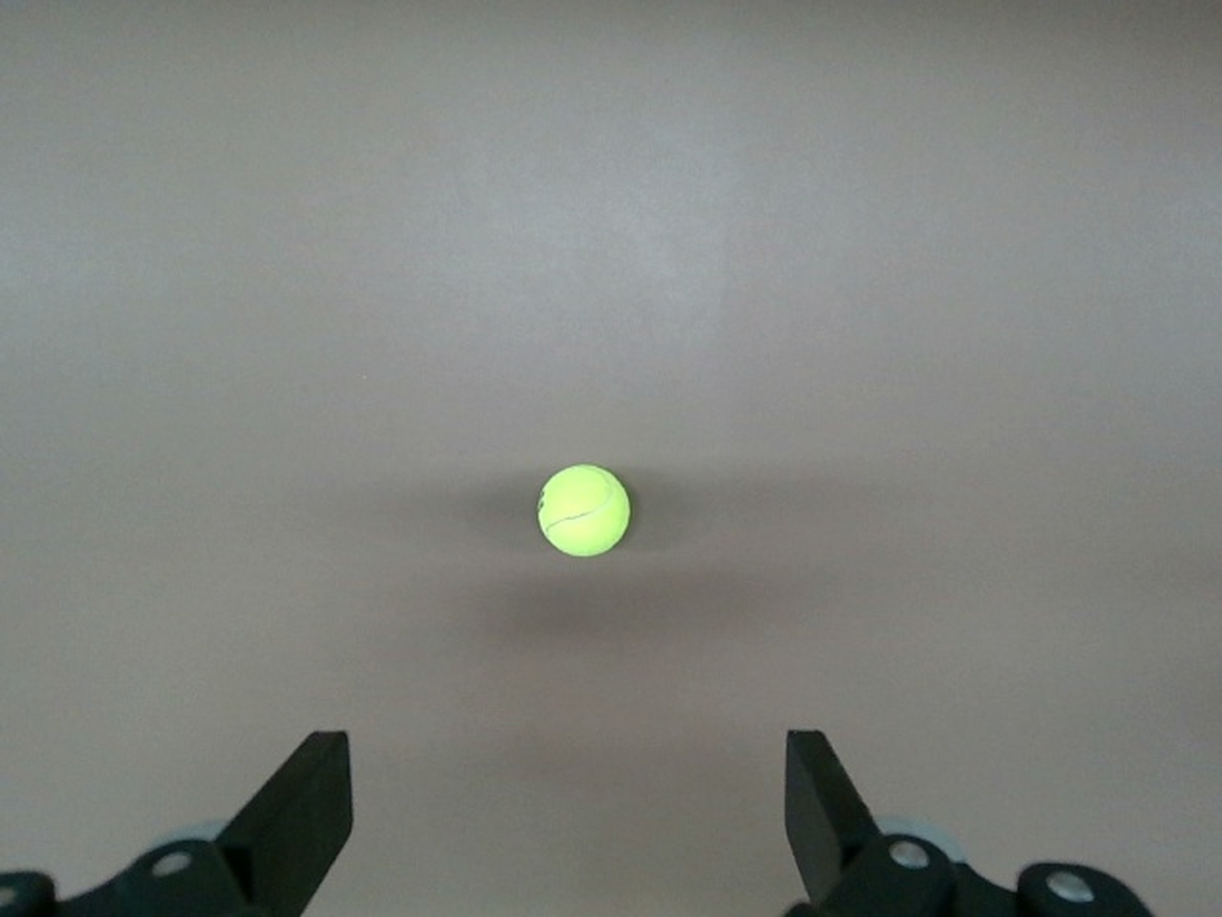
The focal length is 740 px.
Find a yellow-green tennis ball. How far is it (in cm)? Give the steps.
Position in the image: (583, 501)
Opposite edges: (584, 465), (584, 556)
Span in the image = 556 − 465 = 91 px
Real span ≈ 6.3 cm
Depth = focal length × real span ÷ span in the image = 740 × 6.3 ÷ 91 = 51.2 cm
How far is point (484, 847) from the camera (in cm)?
60.4
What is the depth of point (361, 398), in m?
0.55
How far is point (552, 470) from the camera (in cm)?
55.4
